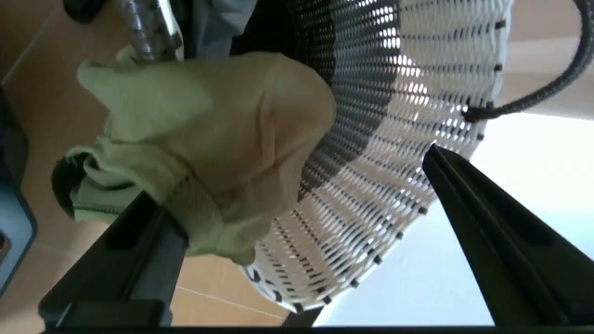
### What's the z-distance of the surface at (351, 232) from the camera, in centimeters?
36.1 cm

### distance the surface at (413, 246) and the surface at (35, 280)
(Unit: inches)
30.9 in

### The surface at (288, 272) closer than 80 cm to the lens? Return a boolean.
True

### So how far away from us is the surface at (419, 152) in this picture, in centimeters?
36.5 cm

